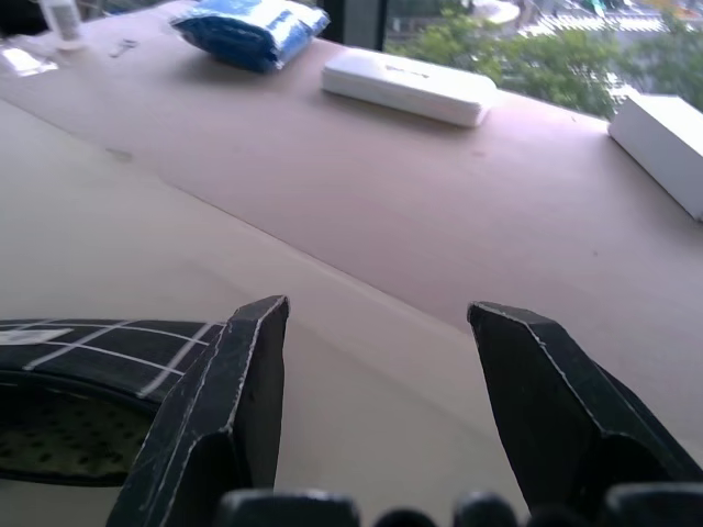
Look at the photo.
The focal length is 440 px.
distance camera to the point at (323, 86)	475 millimetres
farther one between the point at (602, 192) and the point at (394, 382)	The point at (602, 192)
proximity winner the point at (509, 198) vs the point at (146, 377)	The point at (146, 377)
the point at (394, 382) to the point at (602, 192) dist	269 millimetres
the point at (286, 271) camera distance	294 millimetres
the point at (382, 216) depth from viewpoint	340 millimetres
